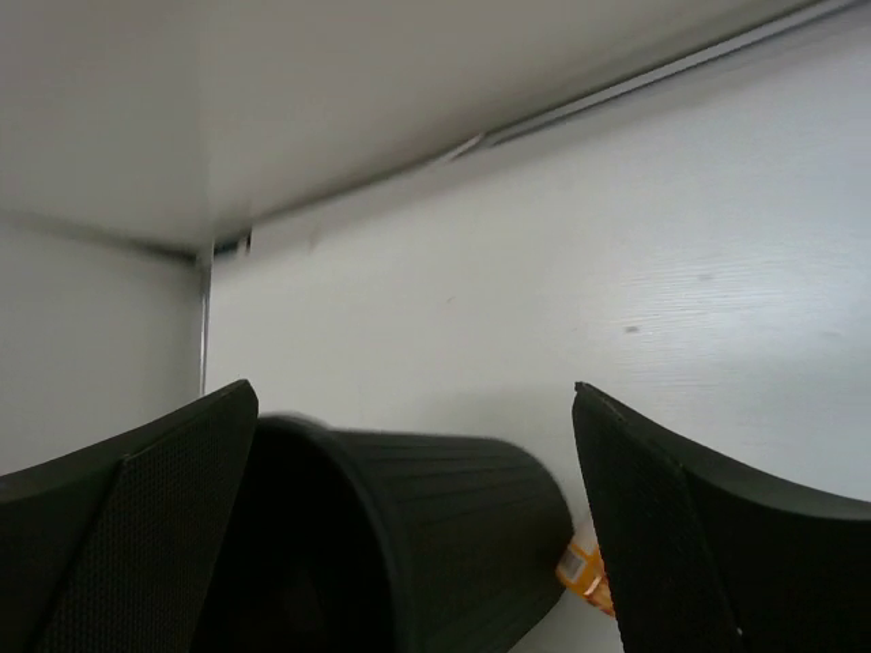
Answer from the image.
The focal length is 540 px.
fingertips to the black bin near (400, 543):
17.4 cm.
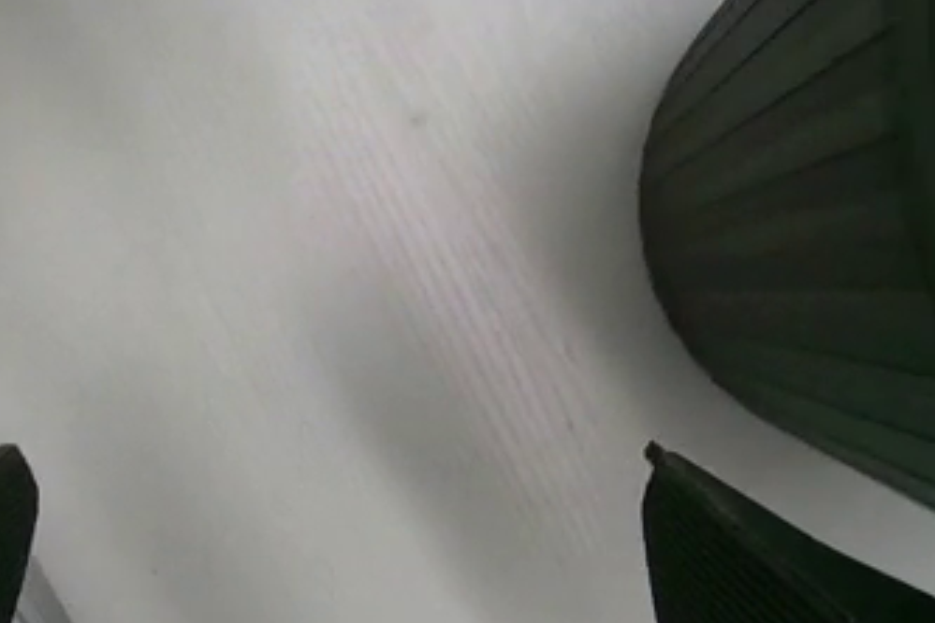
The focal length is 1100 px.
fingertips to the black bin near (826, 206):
11.2 cm.
